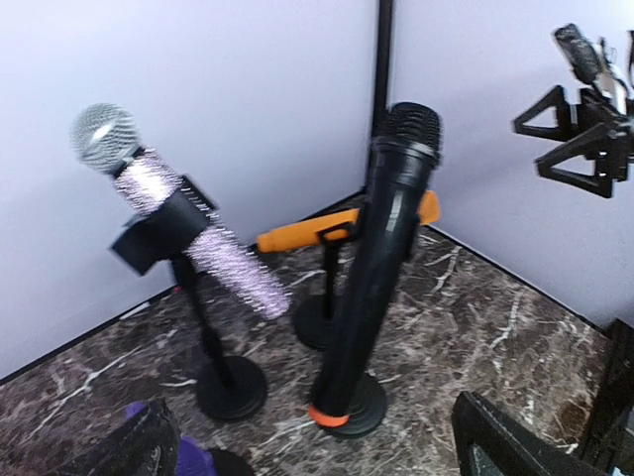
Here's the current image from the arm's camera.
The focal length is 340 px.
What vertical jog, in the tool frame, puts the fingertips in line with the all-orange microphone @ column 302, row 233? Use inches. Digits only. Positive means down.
3
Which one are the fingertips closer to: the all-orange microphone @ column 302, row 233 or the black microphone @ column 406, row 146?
black microphone
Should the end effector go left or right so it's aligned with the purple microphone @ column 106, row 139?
left
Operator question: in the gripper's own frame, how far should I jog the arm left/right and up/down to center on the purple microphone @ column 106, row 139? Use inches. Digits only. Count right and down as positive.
(-6, -3)
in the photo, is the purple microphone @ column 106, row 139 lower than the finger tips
no
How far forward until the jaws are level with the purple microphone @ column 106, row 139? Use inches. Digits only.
6
